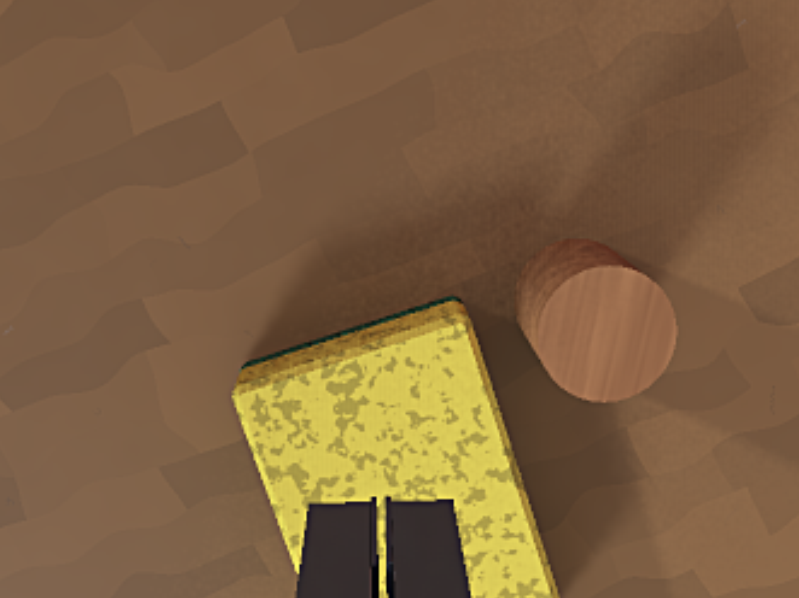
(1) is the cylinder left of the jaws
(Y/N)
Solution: N
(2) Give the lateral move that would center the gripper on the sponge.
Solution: 0.008 metres to the right.
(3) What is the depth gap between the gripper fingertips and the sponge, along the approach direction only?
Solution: 0.171 metres ahead.
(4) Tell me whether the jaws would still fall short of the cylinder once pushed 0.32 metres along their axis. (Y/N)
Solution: N
